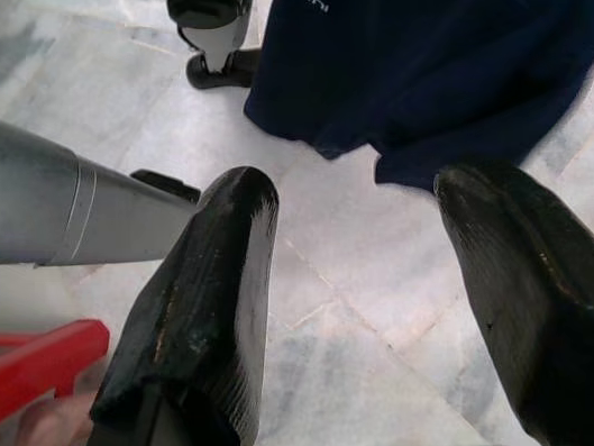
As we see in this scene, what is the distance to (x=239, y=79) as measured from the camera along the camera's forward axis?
799 millimetres

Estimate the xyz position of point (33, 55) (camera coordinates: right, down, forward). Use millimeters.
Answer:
(-489, -311, 840)

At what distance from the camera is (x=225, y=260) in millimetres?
64

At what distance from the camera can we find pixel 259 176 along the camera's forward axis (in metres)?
0.090

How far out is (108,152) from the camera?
0.823m

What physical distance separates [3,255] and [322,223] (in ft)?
1.928

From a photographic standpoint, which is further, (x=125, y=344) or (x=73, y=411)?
(x=73, y=411)

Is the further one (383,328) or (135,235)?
(383,328)

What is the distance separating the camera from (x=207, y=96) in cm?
82.2

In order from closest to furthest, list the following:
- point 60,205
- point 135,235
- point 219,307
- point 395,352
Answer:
point 219,307 < point 60,205 < point 135,235 < point 395,352

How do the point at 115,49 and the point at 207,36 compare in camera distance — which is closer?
the point at 207,36

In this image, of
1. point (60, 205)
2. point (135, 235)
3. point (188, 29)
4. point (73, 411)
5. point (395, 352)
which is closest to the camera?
point (60, 205)

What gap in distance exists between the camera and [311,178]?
0.822m

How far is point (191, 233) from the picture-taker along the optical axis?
0.071 metres

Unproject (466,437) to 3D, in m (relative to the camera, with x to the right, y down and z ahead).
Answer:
(0.299, 0.378, 0.795)

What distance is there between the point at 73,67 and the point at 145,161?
22.3 centimetres

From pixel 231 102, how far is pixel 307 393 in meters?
0.542

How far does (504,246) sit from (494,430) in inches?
34.17

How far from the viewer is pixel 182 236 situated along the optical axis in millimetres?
73

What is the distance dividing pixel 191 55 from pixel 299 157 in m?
0.274

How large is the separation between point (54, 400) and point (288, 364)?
14.54 inches

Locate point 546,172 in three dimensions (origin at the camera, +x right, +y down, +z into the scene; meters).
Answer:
(0.460, -0.093, 0.811)

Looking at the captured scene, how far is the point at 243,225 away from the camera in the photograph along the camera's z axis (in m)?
0.072
